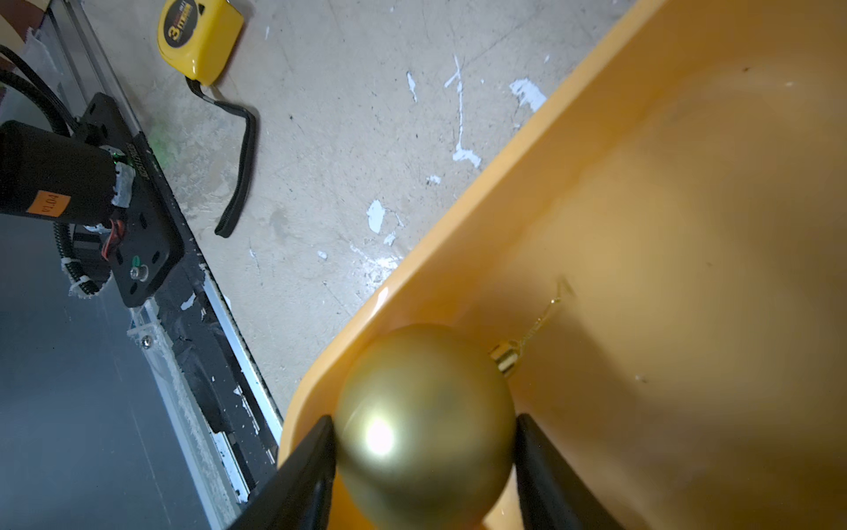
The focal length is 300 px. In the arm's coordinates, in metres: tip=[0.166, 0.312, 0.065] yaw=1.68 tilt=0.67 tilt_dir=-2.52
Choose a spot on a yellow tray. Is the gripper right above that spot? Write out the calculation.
Yellow tray: at (666, 190)
Going straight down, the gripper lands at: (423, 434)
Offset right in the picture ≈ 0.085 m
Offset up in the picture ≈ 0.080 m
Picture right, in the arm's axes = (cos(yaw), sin(yaw)) = (cos(1.68), sin(1.68)) = (-0.109, 0.994)
Picture up, in the arm's axes = (-sin(yaw), cos(yaw)) = (-0.994, -0.109)
Move = offset right * picture right + offset up * picture up = 0.085 * (-0.109, 0.994) + 0.080 * (-0.994, -0.109) = (-0.089, 0.076) m
New position = tip + move = (0.166, 0.312) + (-0.089, 0.076) = (0.077, 0.388) m
Distance to move = sqrt((-0.089)^2 + 0.076^2) = 0.117 m
Lined up (within 0.02 m)? 0.117 >= 0.02, so no
